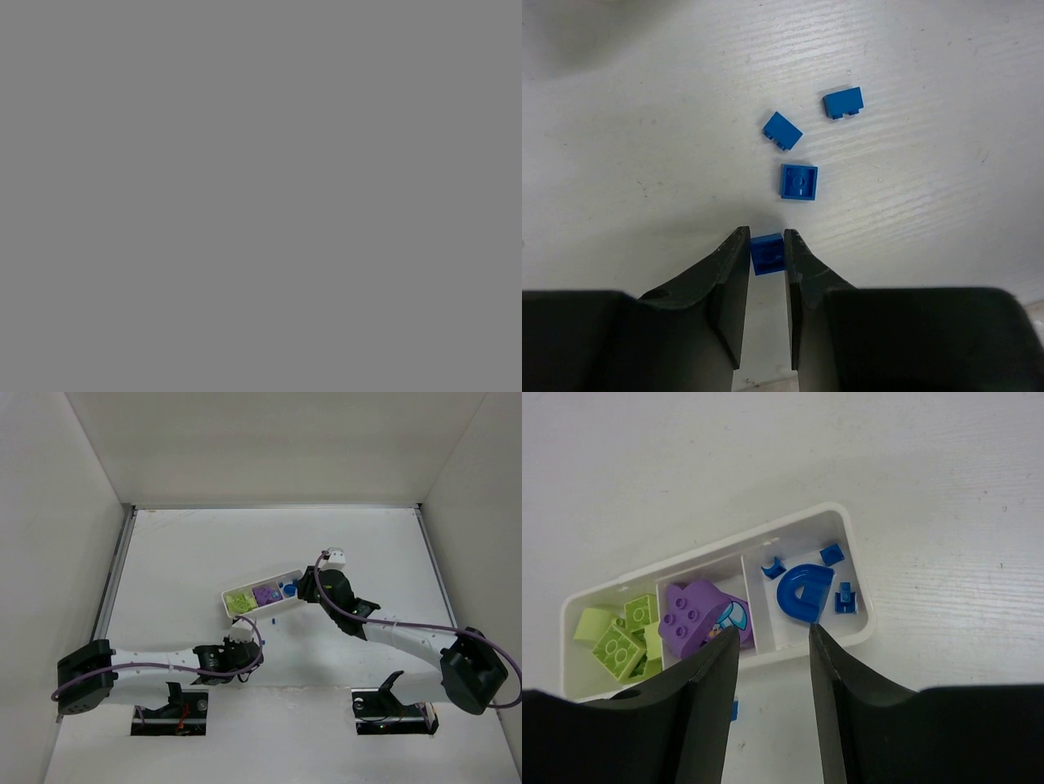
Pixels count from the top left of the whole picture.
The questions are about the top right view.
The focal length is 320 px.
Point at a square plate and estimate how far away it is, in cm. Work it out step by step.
Position in the image: (799, 179)
Opposite edges: (780, 180), (816, 183)
Apparent size = √((816 - 780)² + (183 - 180)²) = 36 px
Actual size ≈ 1.7 cm
Distance from the camera = focal length × actual size / apparent size = 320 × 1.7 / 36 = 15.1 cm
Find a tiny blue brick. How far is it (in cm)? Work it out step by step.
Position in the image: (768, 251)
Opposite edges: (765, 236), (772, 272)
Apparent size = √((772 - 765)² + (272 - 236)²) = 37 px
Actual size ≈ 1.7 cm
Distance from the camera = focal length × actual size / apparent size = 320 × 1.7 / 37 = 14.7 cm
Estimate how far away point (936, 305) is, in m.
0.033
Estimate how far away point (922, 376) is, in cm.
2.9
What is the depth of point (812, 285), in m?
0.082
